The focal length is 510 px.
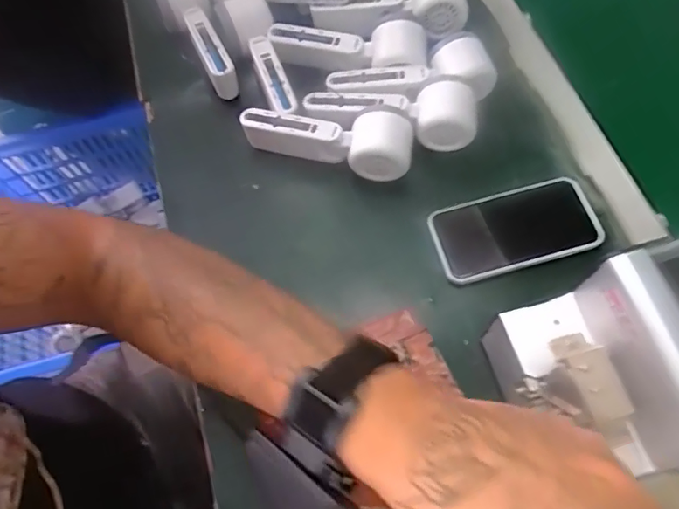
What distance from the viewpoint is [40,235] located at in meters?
0.294

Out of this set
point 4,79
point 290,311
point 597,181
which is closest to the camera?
point 290,311

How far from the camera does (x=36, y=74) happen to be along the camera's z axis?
790 mm

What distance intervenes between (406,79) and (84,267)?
33.9cm

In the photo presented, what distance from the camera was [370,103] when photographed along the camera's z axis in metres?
0.483

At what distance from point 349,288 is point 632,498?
306mm

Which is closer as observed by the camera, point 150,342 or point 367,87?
point 150,342

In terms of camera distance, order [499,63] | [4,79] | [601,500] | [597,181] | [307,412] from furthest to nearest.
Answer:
1. [4,79]
2. [499,63]
3. [597,181]
4. [307,412]
5. [601,500]

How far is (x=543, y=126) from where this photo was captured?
0.504 m

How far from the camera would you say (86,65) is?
787mm

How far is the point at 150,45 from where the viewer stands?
55.1 centimetres

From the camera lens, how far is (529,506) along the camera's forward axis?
0.686 feet

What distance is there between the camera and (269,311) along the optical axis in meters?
0.288

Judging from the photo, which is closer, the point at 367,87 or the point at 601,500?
the point at 601,500

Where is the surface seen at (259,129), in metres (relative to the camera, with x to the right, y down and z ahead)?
(-0.076, -0.119, 0.486)

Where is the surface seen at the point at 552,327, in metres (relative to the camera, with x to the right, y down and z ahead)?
(0.149, 0.051, 0.356)

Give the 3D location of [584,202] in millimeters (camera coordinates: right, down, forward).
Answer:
(224, -48, 463)

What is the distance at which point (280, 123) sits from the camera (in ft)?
1.597

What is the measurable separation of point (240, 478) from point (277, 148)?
291mm

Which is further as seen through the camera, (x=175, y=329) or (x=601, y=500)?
(x=175, y=329)

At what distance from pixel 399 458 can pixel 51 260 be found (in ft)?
0.717

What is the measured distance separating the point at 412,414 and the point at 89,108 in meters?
0.851

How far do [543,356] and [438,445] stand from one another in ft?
0.510
